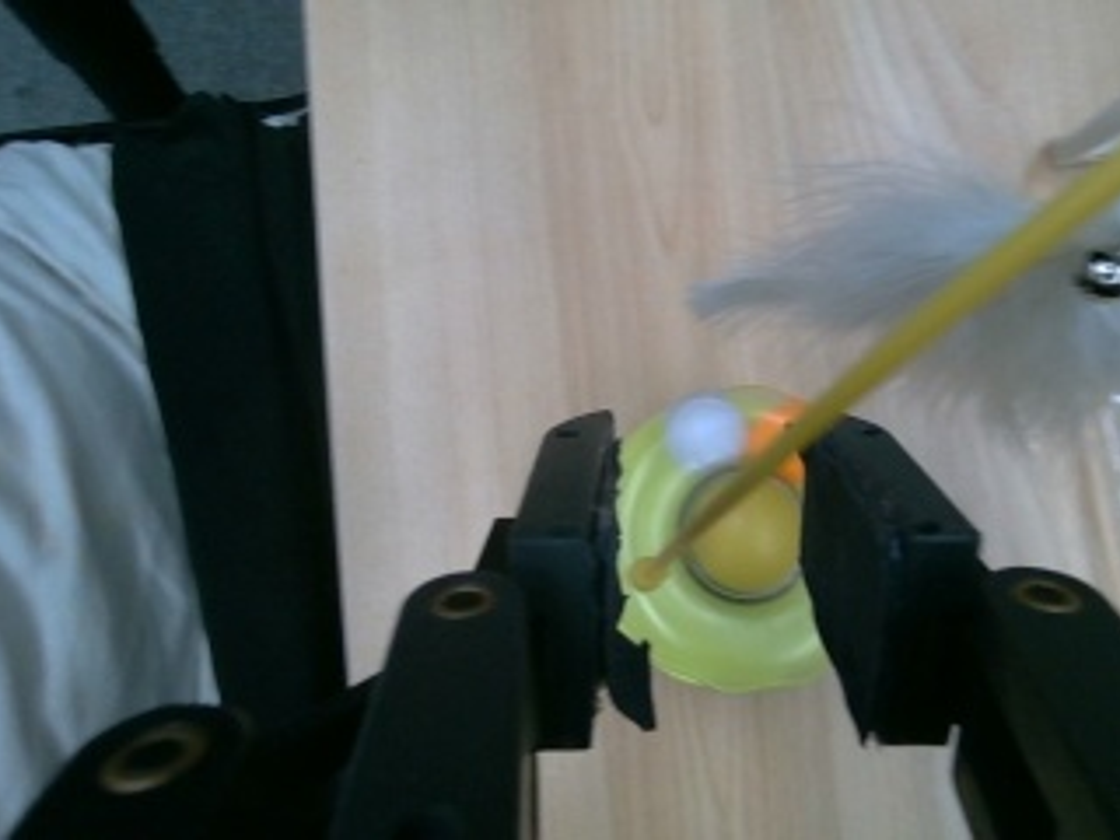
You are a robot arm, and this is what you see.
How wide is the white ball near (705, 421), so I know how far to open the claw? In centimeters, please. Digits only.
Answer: 2.2
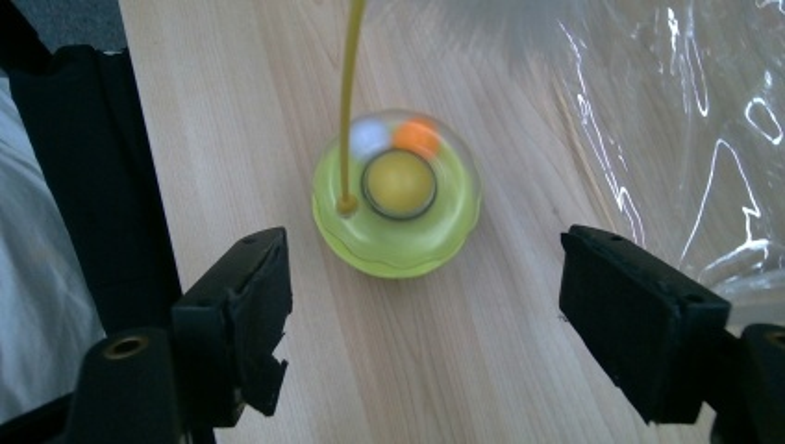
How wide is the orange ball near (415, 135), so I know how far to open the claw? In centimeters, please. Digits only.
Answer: 2.2
